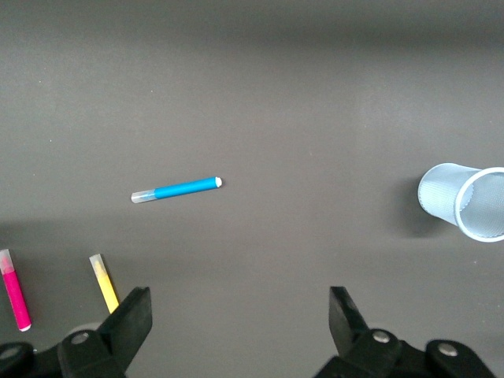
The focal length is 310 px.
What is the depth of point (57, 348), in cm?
10.4
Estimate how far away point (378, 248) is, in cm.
46.5
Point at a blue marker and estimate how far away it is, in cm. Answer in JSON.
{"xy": [213, 183], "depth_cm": 43.5}
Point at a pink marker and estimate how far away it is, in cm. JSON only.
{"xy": [9, 275], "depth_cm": 45.8}
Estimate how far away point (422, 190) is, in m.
0.433
